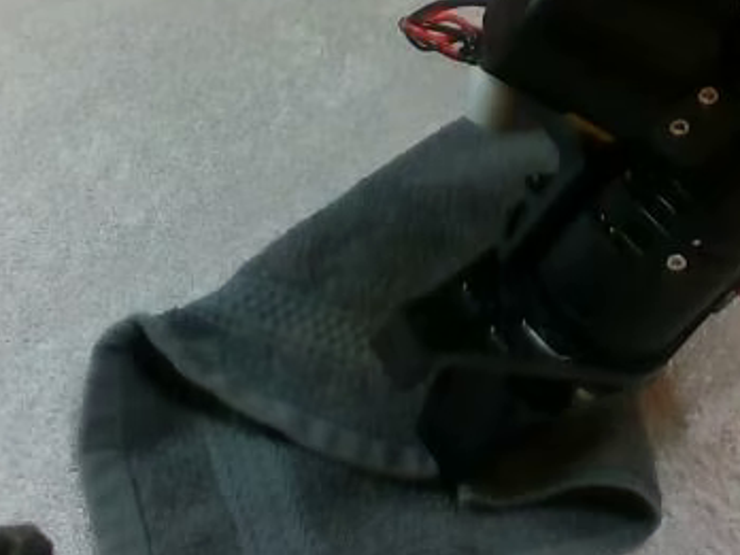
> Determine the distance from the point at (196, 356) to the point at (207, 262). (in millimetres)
about 53 millimetres
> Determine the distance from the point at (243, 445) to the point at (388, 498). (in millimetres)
about 57 millimetres
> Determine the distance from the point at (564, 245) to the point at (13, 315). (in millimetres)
about 235 millimetres
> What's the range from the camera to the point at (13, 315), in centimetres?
about 50.6 centimetres
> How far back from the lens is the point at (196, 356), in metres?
about 0.493 metres
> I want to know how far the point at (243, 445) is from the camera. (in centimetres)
about 47.2 centimetres
